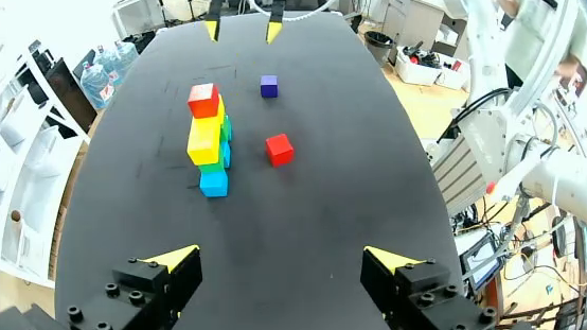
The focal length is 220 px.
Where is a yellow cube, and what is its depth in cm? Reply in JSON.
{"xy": [205, 128], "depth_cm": 24.8}
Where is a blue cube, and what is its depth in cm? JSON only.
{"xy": [212, 181], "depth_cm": 27.9}
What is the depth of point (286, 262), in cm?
25.4
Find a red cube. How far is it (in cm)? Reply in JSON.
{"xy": [278, 146], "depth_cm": 30.7}
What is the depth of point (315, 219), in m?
0.283
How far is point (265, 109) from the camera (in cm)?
38.8
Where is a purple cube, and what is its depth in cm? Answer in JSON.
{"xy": [268, 81], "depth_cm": 38.5}
